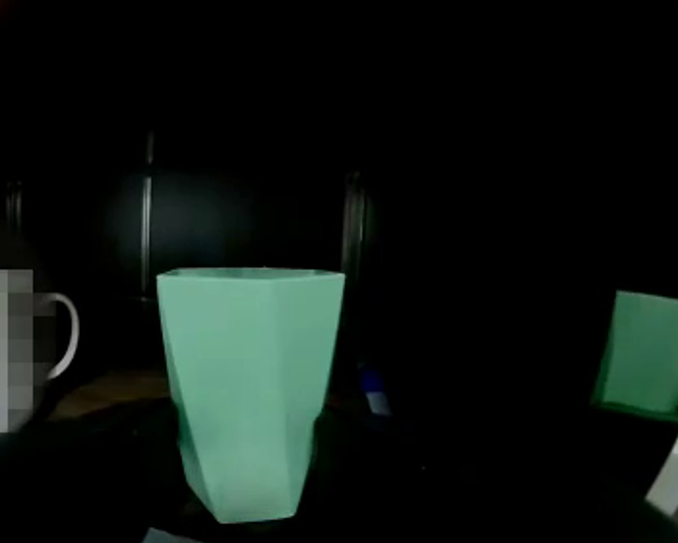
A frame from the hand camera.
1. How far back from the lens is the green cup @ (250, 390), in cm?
about 8.1cm
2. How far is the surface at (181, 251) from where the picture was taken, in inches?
about 17.2in
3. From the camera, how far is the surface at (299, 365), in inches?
about 3.4in
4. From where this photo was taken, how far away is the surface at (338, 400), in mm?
about 232mm
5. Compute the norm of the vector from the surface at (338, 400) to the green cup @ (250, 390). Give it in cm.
about 16.8cm
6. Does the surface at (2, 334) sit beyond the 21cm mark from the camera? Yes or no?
no
